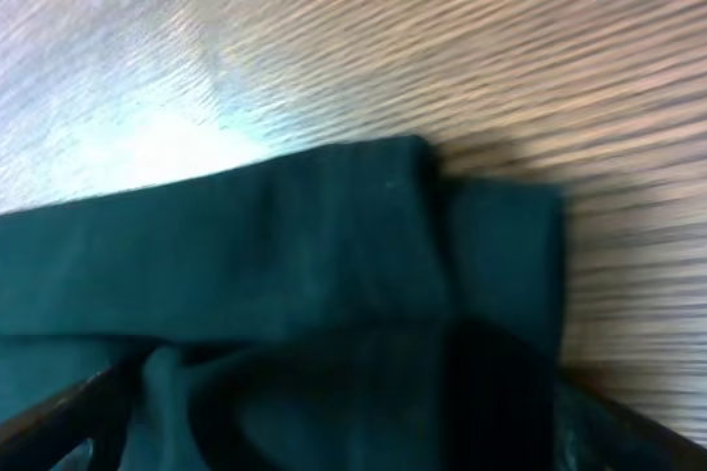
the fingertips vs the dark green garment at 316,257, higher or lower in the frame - lower
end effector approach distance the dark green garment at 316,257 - 1 in
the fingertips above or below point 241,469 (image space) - above
